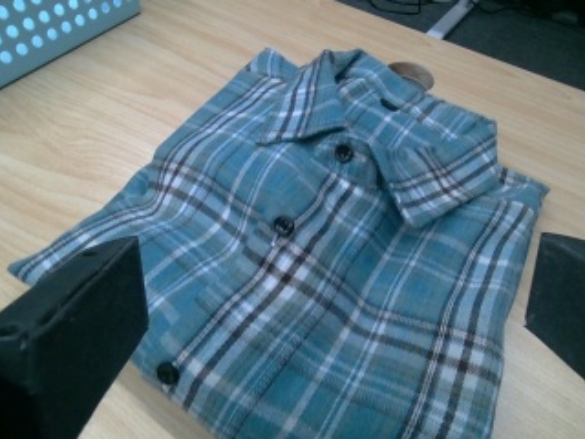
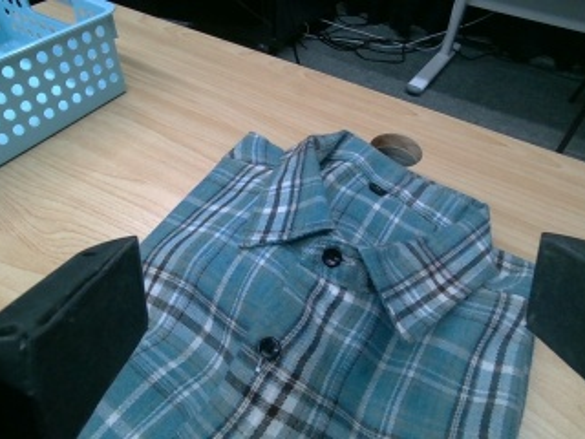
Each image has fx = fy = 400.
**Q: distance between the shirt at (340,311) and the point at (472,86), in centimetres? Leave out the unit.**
177.1

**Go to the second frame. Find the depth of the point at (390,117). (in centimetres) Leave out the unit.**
41.2

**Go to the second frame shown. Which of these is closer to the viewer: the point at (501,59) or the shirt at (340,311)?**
shirt at (340,311)

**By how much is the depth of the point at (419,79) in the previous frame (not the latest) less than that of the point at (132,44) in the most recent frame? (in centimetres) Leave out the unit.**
11.1

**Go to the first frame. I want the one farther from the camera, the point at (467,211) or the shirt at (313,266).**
point at (467,211)

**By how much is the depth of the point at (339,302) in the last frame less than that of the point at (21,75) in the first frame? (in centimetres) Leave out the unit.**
13.2

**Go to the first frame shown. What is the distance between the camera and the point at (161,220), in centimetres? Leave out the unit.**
24.3

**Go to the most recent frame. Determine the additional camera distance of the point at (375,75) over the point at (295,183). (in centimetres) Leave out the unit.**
147.4

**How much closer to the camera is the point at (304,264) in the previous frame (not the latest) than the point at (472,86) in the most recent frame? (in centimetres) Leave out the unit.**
149.3

